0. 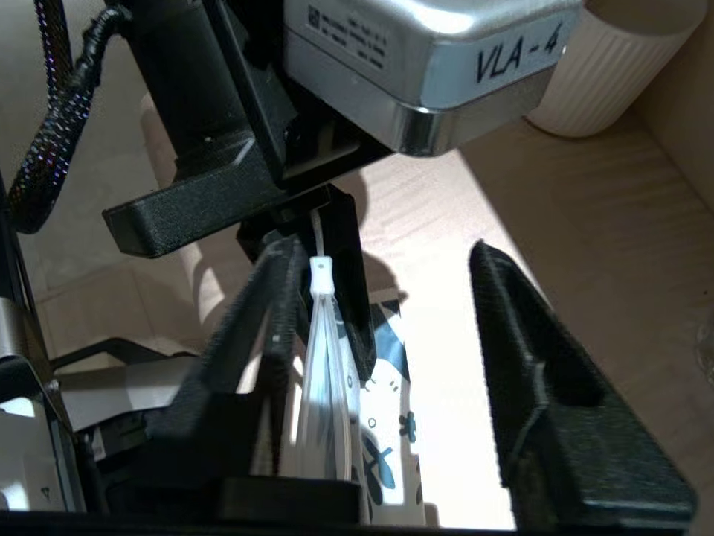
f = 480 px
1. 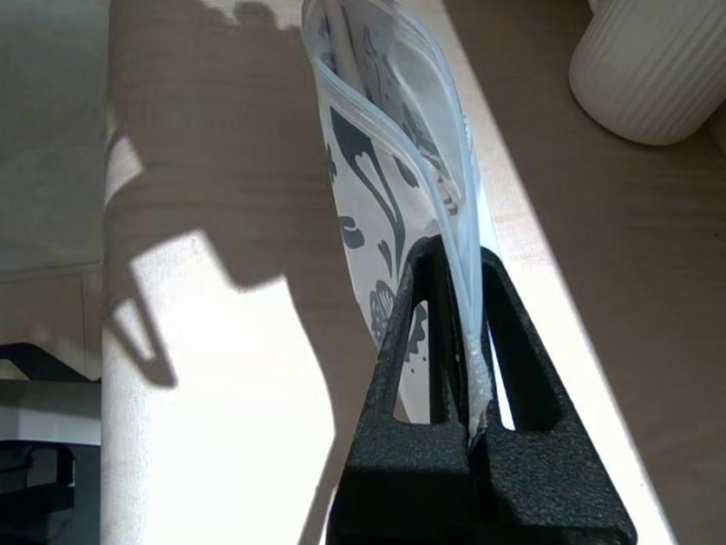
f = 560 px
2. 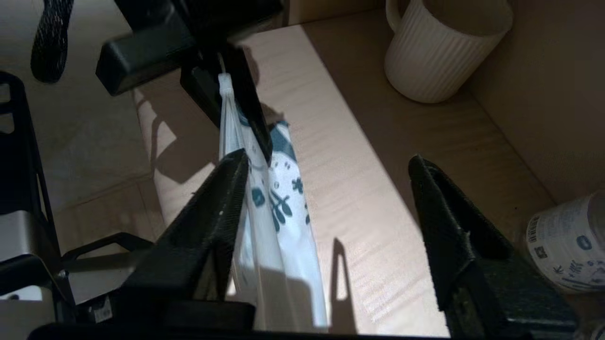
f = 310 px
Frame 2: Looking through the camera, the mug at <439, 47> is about 27.5 cm away.
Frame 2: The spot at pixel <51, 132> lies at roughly 109.8 cm from the camera.
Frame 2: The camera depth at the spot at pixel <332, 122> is 31.9 cm.
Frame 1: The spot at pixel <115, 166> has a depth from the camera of 27.9 cm.
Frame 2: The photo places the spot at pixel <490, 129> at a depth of 34.0 cm.
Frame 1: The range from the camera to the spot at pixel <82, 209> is 115.6 cm.
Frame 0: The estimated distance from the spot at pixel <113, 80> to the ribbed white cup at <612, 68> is 138.7 cm.
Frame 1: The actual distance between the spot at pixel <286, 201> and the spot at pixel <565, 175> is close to 15.6 cm.
